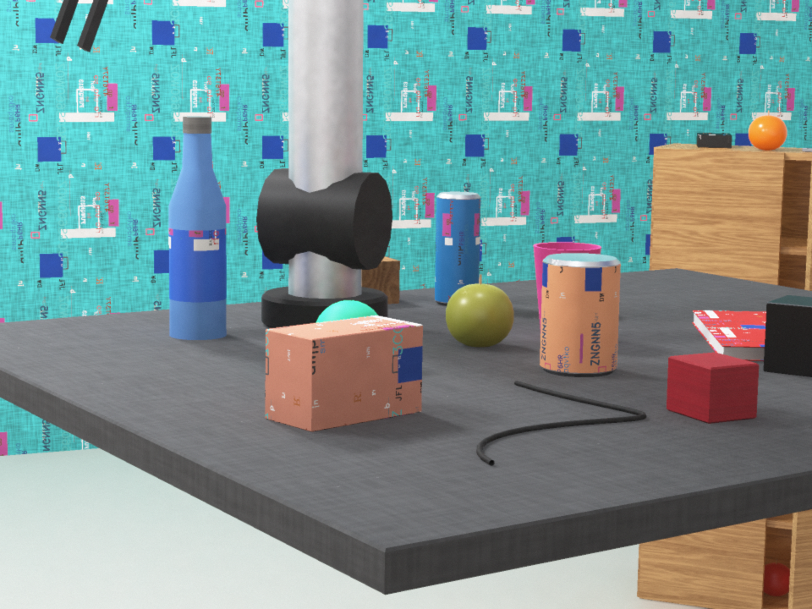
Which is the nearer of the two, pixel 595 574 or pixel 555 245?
pixel 555 245

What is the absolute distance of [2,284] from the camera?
4764 millimetres

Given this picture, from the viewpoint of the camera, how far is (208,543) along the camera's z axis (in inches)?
158.12

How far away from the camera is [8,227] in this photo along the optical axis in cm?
474.8

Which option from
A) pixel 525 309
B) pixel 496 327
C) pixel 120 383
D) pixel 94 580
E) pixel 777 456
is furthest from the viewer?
pixel 94 580

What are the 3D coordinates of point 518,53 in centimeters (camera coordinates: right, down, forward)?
(35.7, -80.0, 528.1)

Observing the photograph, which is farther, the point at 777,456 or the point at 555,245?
the point at 555,245

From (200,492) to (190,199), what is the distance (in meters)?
0.549

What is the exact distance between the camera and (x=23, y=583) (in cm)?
369.9

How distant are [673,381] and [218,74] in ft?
12.036

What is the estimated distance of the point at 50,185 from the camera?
4.775 meters

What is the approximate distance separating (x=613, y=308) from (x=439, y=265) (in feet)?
1.472

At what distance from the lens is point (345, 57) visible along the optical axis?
1762mm

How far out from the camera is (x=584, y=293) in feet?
5.077

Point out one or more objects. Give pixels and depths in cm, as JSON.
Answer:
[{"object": "block", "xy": [712, 387], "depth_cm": 137.0}]

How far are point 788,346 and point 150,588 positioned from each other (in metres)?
2.363

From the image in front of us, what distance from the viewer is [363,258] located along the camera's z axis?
1785mm

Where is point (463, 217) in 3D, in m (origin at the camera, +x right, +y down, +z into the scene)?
(0.068, -0.103, 1.962)
